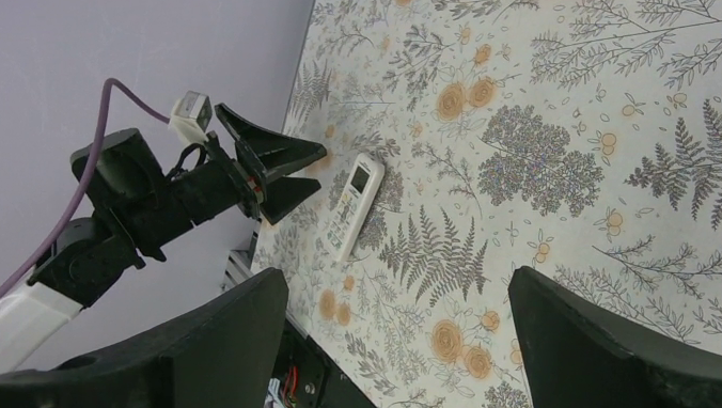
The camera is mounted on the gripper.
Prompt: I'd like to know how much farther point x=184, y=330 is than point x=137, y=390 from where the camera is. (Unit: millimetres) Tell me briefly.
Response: About 26 mm.

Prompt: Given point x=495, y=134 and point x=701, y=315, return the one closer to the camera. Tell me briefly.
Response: Point x=701, y=315, by the look of it.

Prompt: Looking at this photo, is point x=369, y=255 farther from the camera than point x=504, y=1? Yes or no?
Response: yes

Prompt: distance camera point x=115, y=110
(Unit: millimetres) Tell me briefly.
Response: 745 mm or so.

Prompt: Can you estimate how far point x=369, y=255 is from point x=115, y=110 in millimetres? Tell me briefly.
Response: ~479 mm

